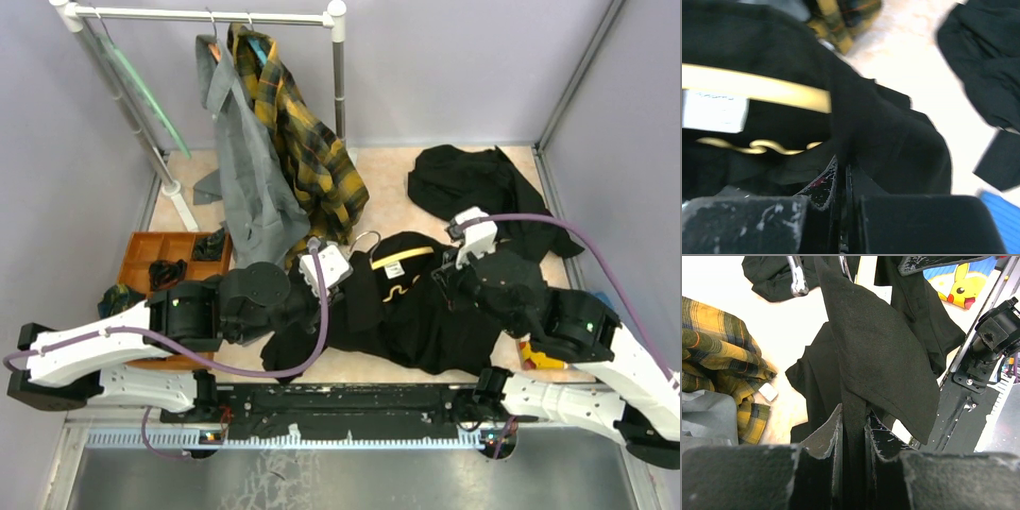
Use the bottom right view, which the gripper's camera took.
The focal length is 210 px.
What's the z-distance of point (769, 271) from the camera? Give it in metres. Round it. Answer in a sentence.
Point (769, 271) is at a depth of 0.56 metres.
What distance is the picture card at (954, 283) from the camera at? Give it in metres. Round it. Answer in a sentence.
From where the picture was taken, the picture card at (954, 283) is about 0.52 metres away.
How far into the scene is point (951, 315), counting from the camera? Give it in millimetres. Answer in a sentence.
Relative to the camera, point (951, 315) sits at a depth of 521 millimetres.
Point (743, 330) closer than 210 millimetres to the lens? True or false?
false
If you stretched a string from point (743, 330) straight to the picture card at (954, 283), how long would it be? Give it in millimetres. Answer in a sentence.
Point (743, 330) and the picture card at (954, 283) sit about 516 millimetres from each other.
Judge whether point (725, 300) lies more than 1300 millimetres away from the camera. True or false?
false
